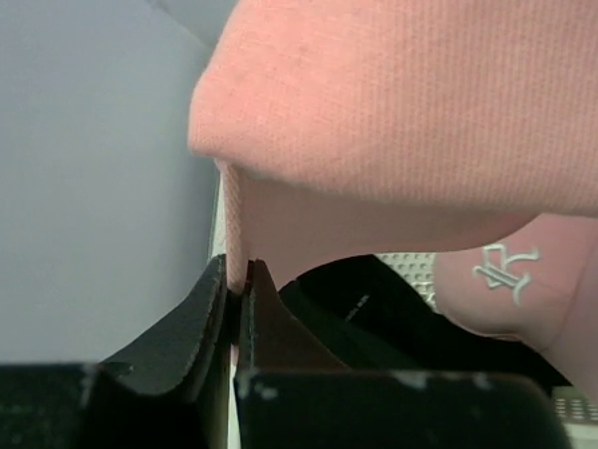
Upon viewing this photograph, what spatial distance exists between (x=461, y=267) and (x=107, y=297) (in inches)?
15.94

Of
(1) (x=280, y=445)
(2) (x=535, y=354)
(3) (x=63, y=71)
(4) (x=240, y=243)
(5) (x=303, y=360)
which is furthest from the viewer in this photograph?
(3) (x=63, y=71)

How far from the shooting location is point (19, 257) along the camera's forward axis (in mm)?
517

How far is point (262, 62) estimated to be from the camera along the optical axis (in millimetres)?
99

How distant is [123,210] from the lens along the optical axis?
638mm

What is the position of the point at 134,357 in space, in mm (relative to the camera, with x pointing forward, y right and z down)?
(79, -25, 20)

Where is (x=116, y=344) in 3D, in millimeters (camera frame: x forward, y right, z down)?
(618, -218, 143)

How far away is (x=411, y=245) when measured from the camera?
20.0cm

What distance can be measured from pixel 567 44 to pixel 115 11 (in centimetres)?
65.9

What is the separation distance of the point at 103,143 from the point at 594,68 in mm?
601

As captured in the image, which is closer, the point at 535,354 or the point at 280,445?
the point at 280,445

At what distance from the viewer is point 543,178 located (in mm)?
98

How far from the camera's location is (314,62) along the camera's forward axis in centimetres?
9.6

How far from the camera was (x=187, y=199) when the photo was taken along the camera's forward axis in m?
0.737

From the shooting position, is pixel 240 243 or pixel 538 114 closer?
pixel 538 114

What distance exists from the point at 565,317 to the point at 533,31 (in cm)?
32.4

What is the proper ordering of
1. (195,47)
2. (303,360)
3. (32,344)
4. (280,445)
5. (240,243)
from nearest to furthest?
1. (280,445)
2. (303,360)
3. (240,243)
4. (32,344)
5. (195,47)

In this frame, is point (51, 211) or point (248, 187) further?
point (51, 211)

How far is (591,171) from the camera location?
9.7 centimetres

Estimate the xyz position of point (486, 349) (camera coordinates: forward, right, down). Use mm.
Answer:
(457, 157, 105)

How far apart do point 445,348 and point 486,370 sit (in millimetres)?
44

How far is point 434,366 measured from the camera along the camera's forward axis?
0.485m

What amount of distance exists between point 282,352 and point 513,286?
33.8 centimetres
